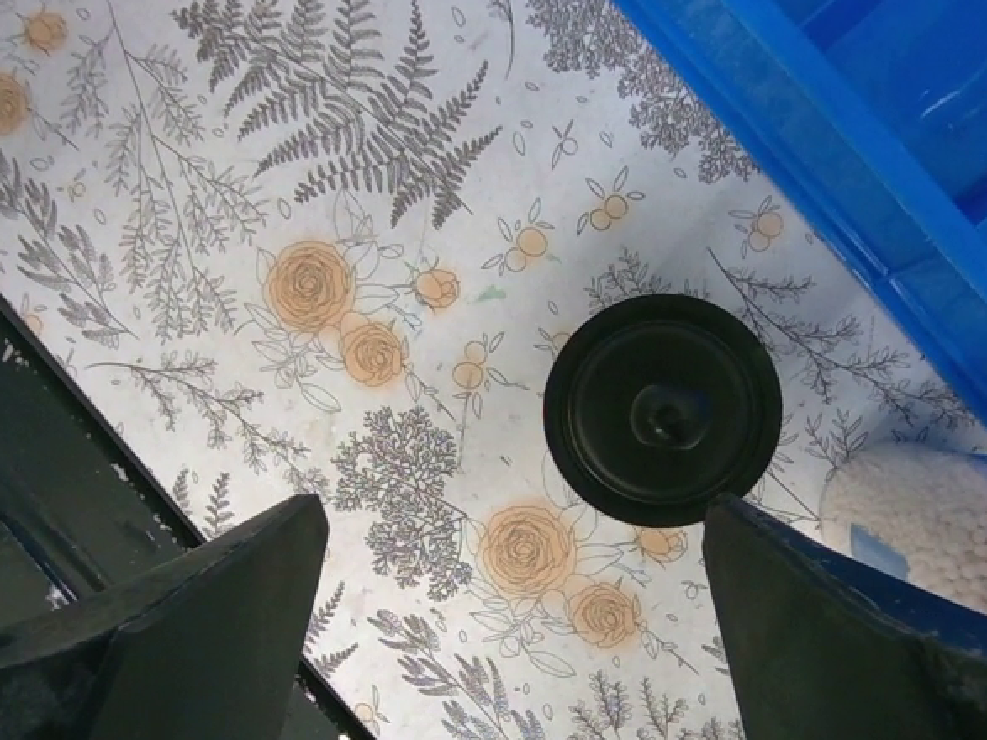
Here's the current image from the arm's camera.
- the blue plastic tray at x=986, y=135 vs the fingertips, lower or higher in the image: higher
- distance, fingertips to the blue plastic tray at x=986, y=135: 9.8 inches
